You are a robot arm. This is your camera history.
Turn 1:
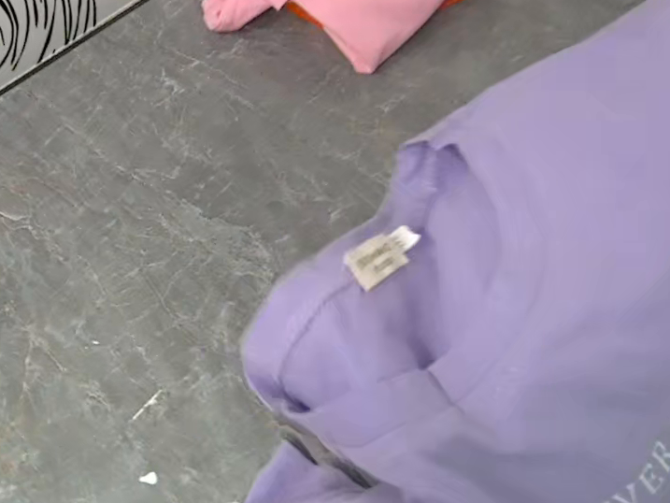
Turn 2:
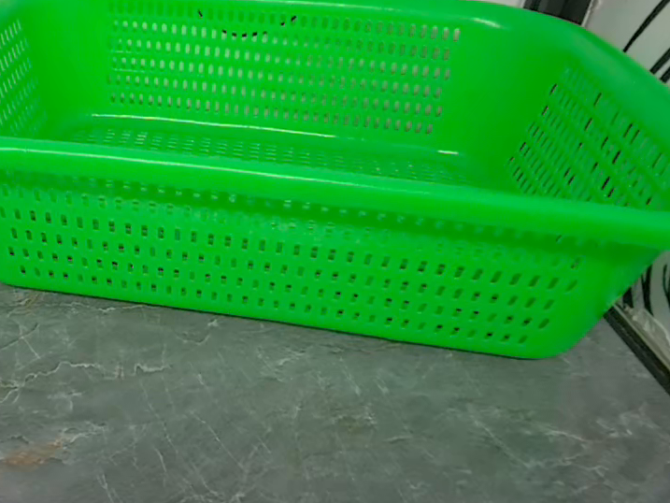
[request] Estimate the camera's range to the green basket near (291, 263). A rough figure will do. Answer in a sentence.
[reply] Its depth is about 27 cm.
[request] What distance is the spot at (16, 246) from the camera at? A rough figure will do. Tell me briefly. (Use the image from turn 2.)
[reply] Roughly 27 cm.
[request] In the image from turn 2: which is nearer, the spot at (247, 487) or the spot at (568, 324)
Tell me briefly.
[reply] The spot at (247, 487), I think.
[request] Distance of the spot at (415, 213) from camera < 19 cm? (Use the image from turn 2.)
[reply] Nope
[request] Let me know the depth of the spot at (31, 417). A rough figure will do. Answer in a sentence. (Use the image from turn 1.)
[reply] It's about 39 cm away.
